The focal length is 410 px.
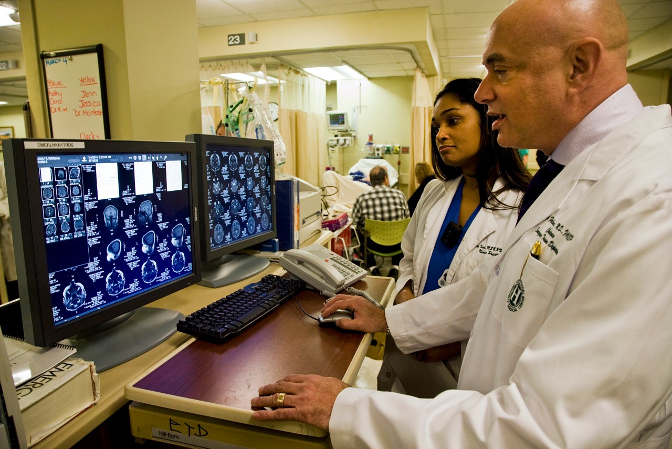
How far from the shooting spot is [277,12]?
442 centimetres

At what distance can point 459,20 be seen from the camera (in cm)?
460

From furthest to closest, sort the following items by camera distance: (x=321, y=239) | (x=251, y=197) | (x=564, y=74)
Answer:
(x=321, y=239) → (x=251, y=197) → (x=564, y=74)

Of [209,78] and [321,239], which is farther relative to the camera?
[209,78]

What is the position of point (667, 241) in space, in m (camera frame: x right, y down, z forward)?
(0.45, 0.02, 0.56)

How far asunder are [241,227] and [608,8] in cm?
124

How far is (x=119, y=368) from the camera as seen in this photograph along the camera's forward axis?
90 centimetres

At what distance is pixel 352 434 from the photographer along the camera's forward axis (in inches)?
29.6

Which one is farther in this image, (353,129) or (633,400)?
(353,129)

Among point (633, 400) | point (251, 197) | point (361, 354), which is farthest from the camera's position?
point (251, 197)

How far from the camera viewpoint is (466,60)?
270 inches

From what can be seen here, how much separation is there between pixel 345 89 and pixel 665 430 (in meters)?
7.44

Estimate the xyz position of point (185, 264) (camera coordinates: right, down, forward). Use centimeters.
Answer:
(-44, 12, 120)

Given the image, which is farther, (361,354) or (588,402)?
(361,354)

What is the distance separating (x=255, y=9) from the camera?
14.3 ft

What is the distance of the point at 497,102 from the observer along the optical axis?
85 centimetres

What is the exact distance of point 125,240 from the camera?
996 mm

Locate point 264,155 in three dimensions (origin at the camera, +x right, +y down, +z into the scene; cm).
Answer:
(-29, -28, 166)

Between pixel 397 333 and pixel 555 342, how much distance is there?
1.99 ft

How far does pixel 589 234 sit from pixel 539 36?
37 centimetres

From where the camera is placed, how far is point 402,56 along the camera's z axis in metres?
5.50

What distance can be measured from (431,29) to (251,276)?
4338mm

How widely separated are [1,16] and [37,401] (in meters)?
4.94
